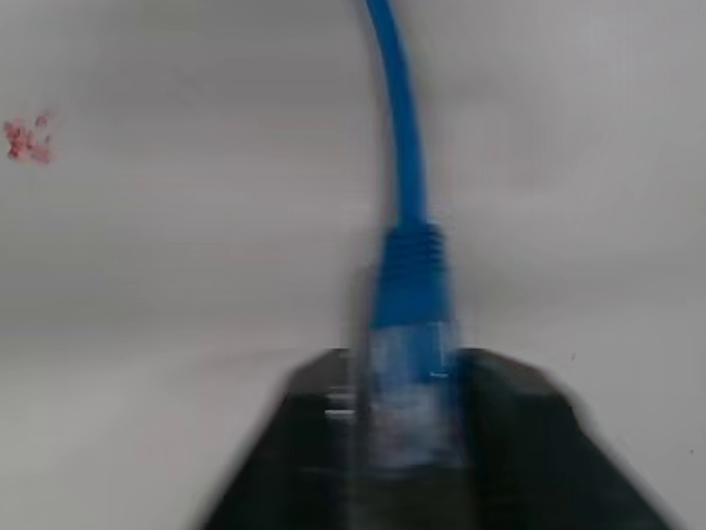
<question>Compared with the spot at pixel [539, 527], is the spot at pixel [378, 478] closer to the camera? Answer yes or no.</question>
<answer>No</answer>
<question>Need depth of the spot at pixel [411, 118] from the camera.</question>
<answer>About 12.2 cm.</answer>
<question>the depth at the spot at pixel [376, 371]?</question>
<answer>Its depth is about 9.6 cm.</answer>
<question>Pick the farther one: the spot at pixel [525, 392] or the spot at pixel [289, 62].</question>
<answer>That's the spot at pixel [289, 62].</answer>
<question>Please report the distance between the lens and the spot at pixel [367, 151].</question>
<answer>The depth is 12.1 cm.</answer>
